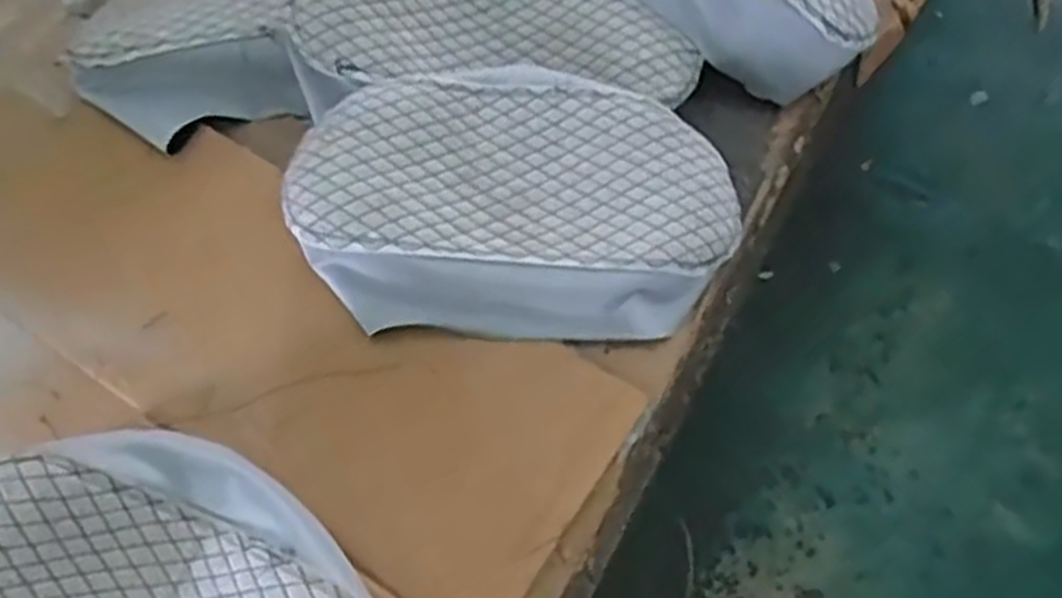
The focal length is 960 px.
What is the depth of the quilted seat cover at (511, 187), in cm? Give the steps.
Endpoints: (283, 198), (741, 213)
Real size ≈ 33.5 cm
Size in pixels = sqrt((741 - 283)^2 + (213 - 198)^2) = 458 px
Distance from the camera = focal length * real size / size in pixels = 960 * 33.5 / 458 = 70.2 cm
